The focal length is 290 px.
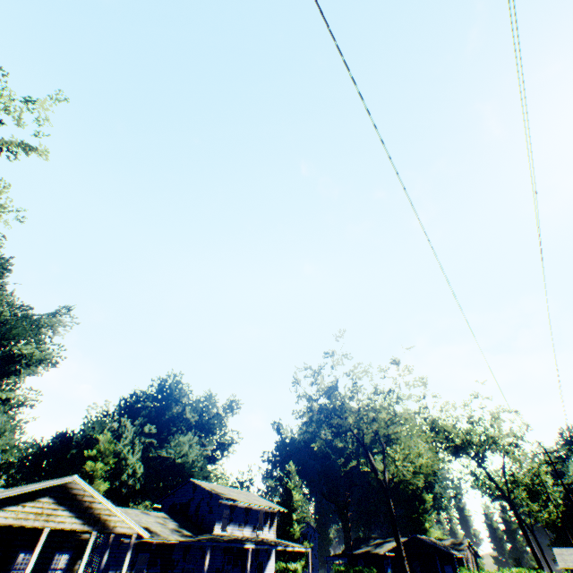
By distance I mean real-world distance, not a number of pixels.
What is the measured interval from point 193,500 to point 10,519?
23611mm

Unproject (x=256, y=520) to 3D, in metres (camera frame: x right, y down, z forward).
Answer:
(-3.55, 27.71, 33.91)

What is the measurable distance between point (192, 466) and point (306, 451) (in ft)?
139

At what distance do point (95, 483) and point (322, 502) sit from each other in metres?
66.0

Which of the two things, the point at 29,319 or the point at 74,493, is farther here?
the point at 29,319

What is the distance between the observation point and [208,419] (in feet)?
182

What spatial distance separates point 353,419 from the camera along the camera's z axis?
1405 inches

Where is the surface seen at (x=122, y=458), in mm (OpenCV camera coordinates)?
(-23762, 24927, 41438)

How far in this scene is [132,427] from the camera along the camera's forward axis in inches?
1858

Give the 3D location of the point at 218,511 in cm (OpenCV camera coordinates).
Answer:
(-729, 2397, 3050)

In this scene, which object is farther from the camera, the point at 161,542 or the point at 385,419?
the point at 385,419

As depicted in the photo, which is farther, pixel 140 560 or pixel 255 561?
pixel 255 561

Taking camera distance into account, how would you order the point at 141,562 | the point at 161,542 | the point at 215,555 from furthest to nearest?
the point at 215,555 → the point at 161,542 → the point at 141,562

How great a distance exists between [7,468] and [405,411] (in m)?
80.3

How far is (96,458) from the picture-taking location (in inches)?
1457

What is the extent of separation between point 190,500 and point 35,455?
32.7m

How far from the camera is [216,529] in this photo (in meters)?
29.6

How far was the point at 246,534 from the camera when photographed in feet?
106

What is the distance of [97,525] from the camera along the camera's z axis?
16.4 m

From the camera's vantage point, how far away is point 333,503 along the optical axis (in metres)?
75.6

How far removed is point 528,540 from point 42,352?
247 feet

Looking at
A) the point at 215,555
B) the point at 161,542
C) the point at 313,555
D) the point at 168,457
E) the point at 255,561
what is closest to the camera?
the point at 161,542

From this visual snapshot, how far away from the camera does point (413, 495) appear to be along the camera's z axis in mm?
69750
